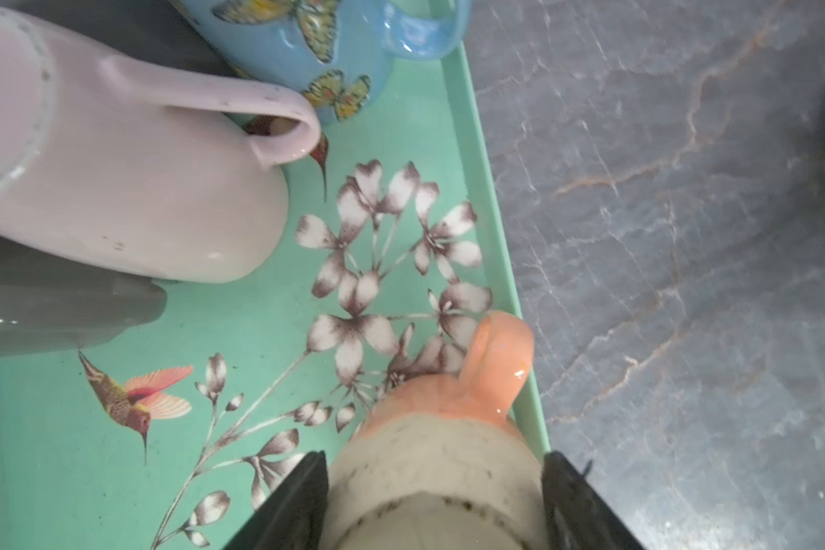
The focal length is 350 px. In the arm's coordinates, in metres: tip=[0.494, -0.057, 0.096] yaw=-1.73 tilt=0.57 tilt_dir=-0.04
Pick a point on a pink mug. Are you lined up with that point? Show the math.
Pink mug: pixel (105, 170)
Going straight down, the gripper lands at: (443, 392)
Offset right in the image ≈ -0.098 m
Offset up in the image ≈ 0.079 m
Image right, in the arm's axes = (cos(yaw), sin(yaw)) = (cos(-1.73), sin(-1.73)) = (-0.159, -0.987)
Image up, in the arm's axes = (-sin(yaw), cos(yaw)) = (0.987, -0.159)
Move = offset right × image right + offset up × image up = -0.098 × (-0.159, -0.987) + 0.079 × (0.987, -0.159) = (0.094, 0.084) m
Goal = tip + move = (0.494, -0.057) + (0.094, 0.084) = (0.588, 0.027) m
Length of the move = √(0.094² + 0.084²) = 0.126 m
Lined up (within 0.02 m)? 0.126 ≥ 0.02, so no
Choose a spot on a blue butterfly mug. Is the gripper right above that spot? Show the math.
Blue butterfly mug: pixel (308, 21)
Going straight down, the gripper lands at: (443, 392)
Offset right in the image ≈ -0.047 m
Offset up in the image ≈ 0.141 m
Image right, in the arm's axes = (cos(yaw), sin(yaw)) = (cos(-1.73), sin(-1.73)) = (-0.159, -0.987)
Image up, in the arm's axes = (-sin(yaw), cos(yaw)) = (0.987, -0.159)
Move = offset right × image right + offset up × image up = -0.047 × (-0.159, -0.987) + 0.141 × (0.987, -0.159) = (0.147, 0.024) m
Goal = tip + move = (0.494, -0.057) + (0.147, 0.024) = (0.641, -0.033) m
Length of the move = √(0.147² + 0.024²) = 0.149 m
Lined up (within 0.02 m)? 0.149 ≥ 0.02, so no
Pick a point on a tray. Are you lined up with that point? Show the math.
Tray: pixel (52, 437)
Going straight down, the gripper lands at: (443, 392)
Offset right in the image ≈ -0.217 m
Offset up in the image ≈ -0.026 m
Image right, in the arm's axes = (cos(yaw), sin(yaw)) = (cos(-1.73), sin(-1.73)) = (-0.159, -0.987)
Image up, in the arm's axes = (-sin(yaw), cos(yaw)) = (0.987, -0.159)
Move = offset right × image right + offset up × image up = -0.217 × (-0.159, -0.987) + (-0.026) × (0.987, -0.159) = (0.009, 0.218) m
Goal = tip + move = (0.494, -0.057) + (0.009, 0.218) = (0.503, 0.161) m
Length of the move = √(0.009² + 0.218²) = 0.218 m
Lined up (within 0.02 m)? 0.218 ≥ 0.02, so no
